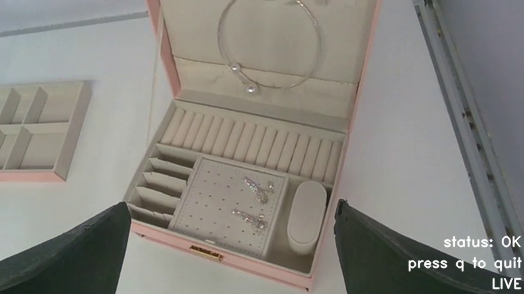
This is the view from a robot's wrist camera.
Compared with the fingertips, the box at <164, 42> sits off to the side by 7.9 cm left.
